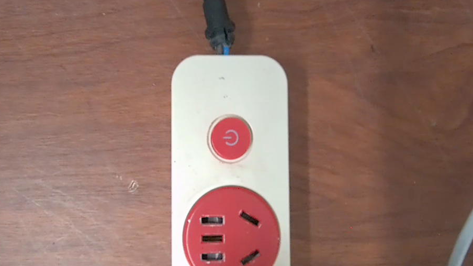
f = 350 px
### The red switch located at (x=230, y=136) — how wide is it in reality? Report lengths in inches. Answer in JSON.
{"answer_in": 0.6}

